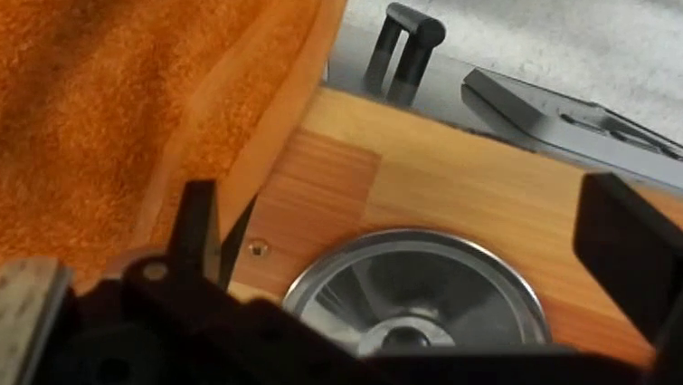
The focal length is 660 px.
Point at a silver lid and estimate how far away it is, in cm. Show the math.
Pixel: (434, 288)
Edge pixels: (283, 297), (527, 283)
Span in pixels = √((527 − 283)² + (297 − 283)²) = 244 px
Actual span ≈ 8.5 cm
Depth = focal length × actual span ÷ span in pixels = 660 × 8.5 ÷ 244 = 23.0 cm
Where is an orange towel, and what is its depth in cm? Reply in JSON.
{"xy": [14, 79], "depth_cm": 20.8}
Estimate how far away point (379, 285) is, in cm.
23.4
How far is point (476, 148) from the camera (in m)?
0.222
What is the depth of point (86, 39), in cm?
22.3
